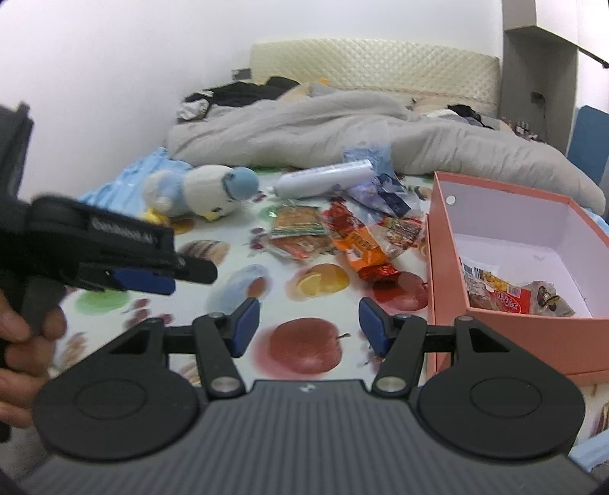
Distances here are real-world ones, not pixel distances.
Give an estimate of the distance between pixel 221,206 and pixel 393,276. 34.5 centimetres
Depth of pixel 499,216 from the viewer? 44.6 centimetres
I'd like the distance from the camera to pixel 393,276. 40.8 centimetres
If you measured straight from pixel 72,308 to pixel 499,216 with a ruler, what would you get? 76.3 centimetres
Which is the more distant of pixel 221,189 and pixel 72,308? Pixel 221,189
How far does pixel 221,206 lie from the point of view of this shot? 53.4 centimetres
